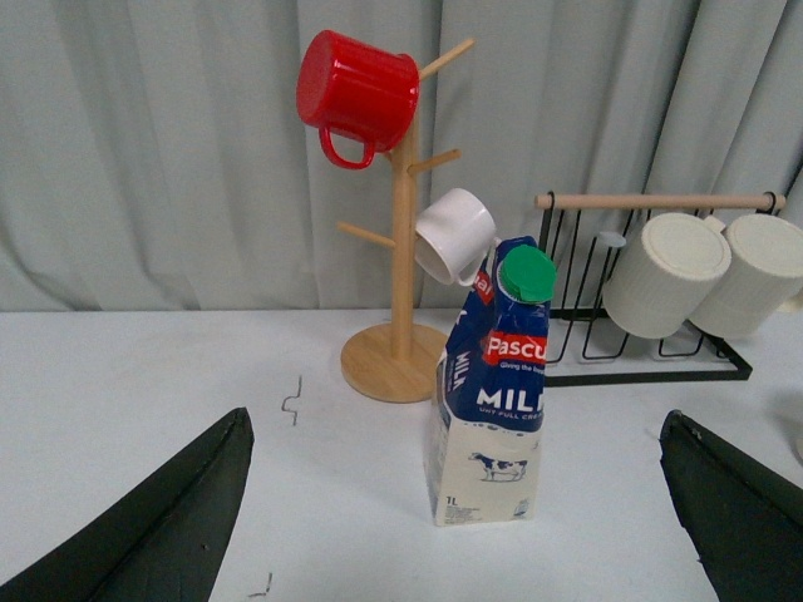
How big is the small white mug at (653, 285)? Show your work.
Real size ~ 12.8 cm
Endpoints: (620, 326), (711, 217)
Apparent size = sqrt((711 - 620)**2 + (326 - 217)**2) = 142 px
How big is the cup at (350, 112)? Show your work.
Real size ~ 8.3 cm
Endpoints: (334, 163), (371, 47)
Apparent size = sqrt((371 - 334)**2 + (163 - 47)**2) = 122 px
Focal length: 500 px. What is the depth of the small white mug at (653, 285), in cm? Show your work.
Depth = focal length * real size / apparent size = 500 * 12.8 / 142 = 45.1 cm
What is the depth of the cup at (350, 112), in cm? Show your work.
Depth = focal length * real size / apparent size = 500 * 8.3 / 122 = 34.0 cm
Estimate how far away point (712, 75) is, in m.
0.472
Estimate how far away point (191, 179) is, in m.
0.495
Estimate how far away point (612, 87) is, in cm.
47.6
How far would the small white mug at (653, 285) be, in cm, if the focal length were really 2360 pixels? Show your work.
Depth = focal length * real size / apparent size = 2360 * 12.8 / 142 = 212.7 cm
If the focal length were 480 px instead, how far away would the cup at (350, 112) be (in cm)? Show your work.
Depth = focal length * real size / apparent size = 480 * 8.3 / 122 = 32.7 cm
